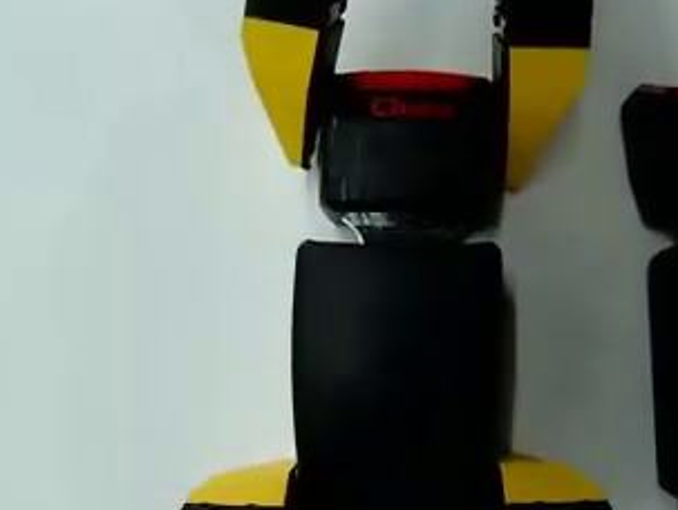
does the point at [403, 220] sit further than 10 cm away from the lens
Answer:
Yes
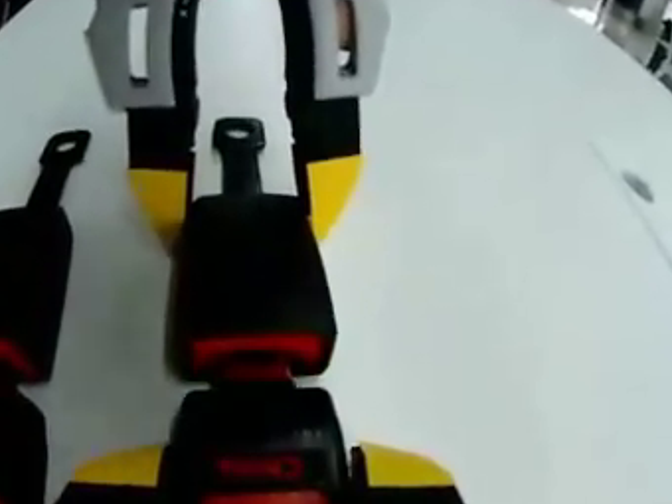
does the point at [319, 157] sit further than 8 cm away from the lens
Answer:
Yes
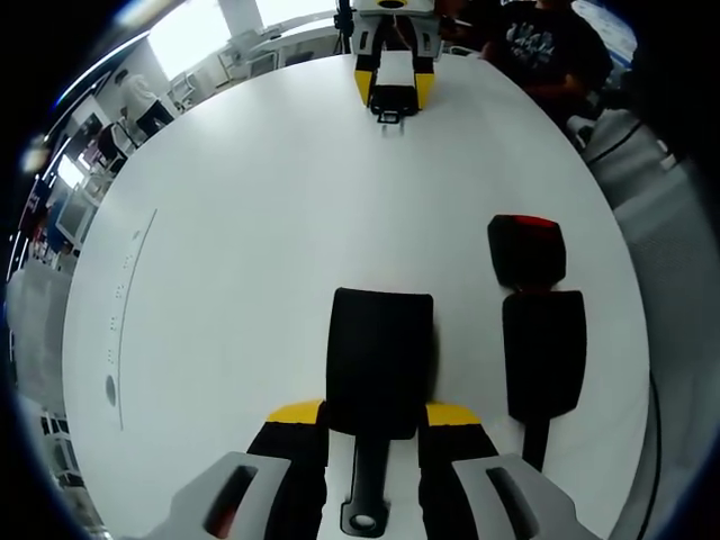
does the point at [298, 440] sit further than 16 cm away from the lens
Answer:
No
